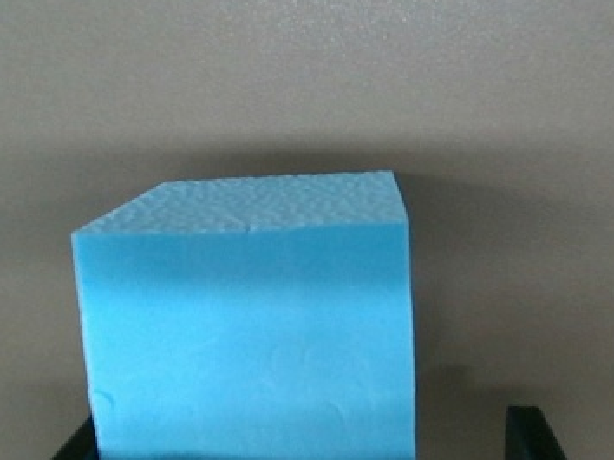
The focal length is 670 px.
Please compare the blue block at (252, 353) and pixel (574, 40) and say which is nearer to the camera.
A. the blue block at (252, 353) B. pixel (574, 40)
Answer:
A.
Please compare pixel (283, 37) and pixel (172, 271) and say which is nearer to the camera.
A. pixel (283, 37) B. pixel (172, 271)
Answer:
B.
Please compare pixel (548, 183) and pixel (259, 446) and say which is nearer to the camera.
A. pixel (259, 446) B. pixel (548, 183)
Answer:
A.
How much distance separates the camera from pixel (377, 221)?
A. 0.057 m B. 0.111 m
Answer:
B.
